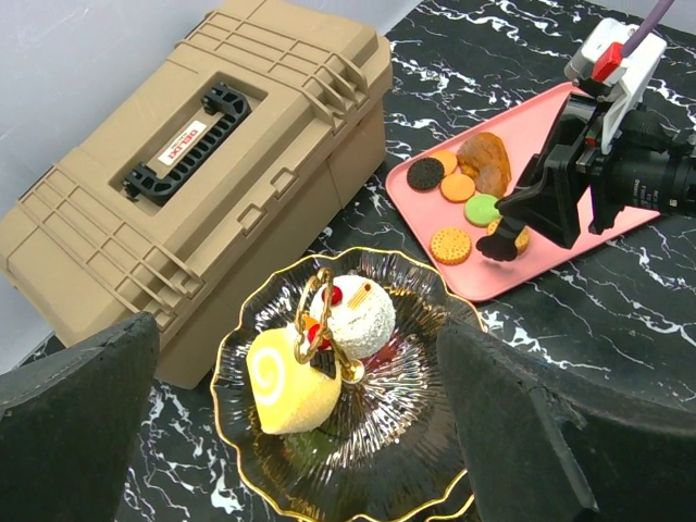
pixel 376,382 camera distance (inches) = 11.5
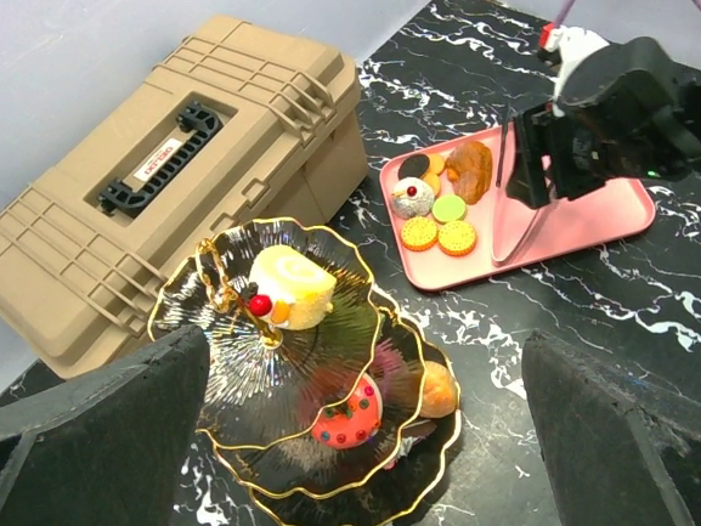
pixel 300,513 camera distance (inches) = 20.7
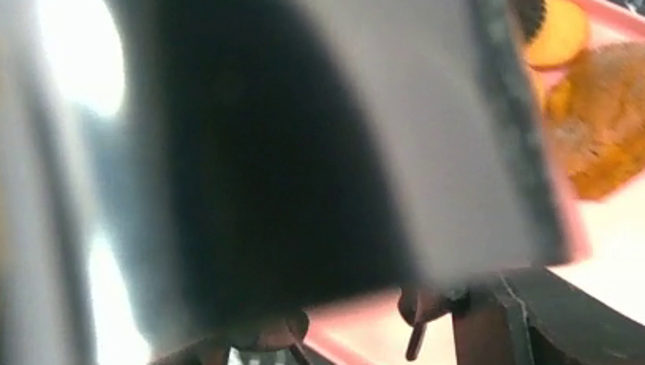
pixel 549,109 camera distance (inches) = 12.9
